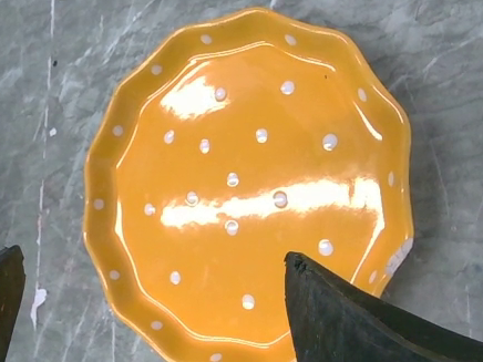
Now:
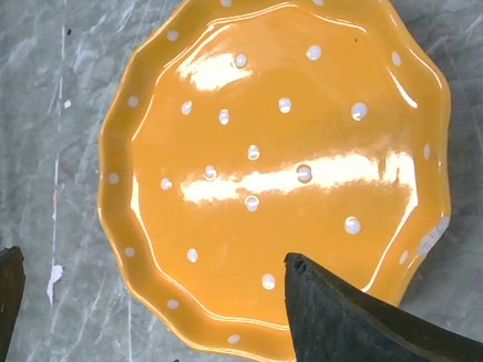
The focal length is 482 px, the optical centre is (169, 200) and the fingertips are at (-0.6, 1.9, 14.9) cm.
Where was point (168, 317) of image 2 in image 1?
[153, 337]
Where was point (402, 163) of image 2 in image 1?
[369, 189]
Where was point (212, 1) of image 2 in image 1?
[193, 39]
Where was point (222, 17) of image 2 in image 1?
[202, 53]
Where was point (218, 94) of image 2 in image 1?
[199, 125]
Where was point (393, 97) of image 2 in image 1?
[360, 130]
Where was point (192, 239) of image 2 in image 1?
[174, 262]
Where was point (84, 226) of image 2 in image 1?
[69, 250]
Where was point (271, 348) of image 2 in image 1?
out of view
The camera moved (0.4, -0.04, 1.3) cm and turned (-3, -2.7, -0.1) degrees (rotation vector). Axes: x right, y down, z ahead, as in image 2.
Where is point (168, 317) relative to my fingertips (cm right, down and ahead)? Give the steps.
Match in image 1: (153, 337)
Lens distortion: small
Without the rotation = (153, 337) rotated by (3, 2.7, 0.1) degrees = (176, 310)
Shift in x = 176 - 168 = 8 px, too small to triangulate
Estimated depth ≈ 26.7 cm
Right of the camera = (x - centre x) · depth / focal length = (168 - 169) · 26.7 / 482 = -0.1 cm
Down from the camera = (y - centre y) · depth / focal length = (317 - 200) · 26.7 / 482 = 6.5 cm
Offset = (right, down, depth) - fingertips = (-0.1, 6.5, 26.7) - (-0.6, 1.9, 14.9) = (0.5, 4.6, 11.8) cm
Between the fingers? no
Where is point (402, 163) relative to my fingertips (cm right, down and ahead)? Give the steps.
Match in image 1: (369, 189)
Lens distortion: small
Without the rotation = (369, 189) rotated by (3, 2.7, 0.1) degrees = (397, 164)
Shift in x = 397 - 402 = -5 px, too small to triangulate
Estimated depth ≈ 20.9 cm
Right of the camera = (x - centre x) · depth / focal length = (402 - 169) · 20.9 / 482 = 10.1 cm
Down from the camera = (y - centre y) · depth / focal length = (163 - 200) · 20.9 / 482 = -1.6 cm
Offset = (right, down, depth) - fingertips = (10.1, -1.6, 20.9) - (-0.6, 1.9, 14.9) = (10.7, -3.5, 6.0) cm
Between the fingers? no
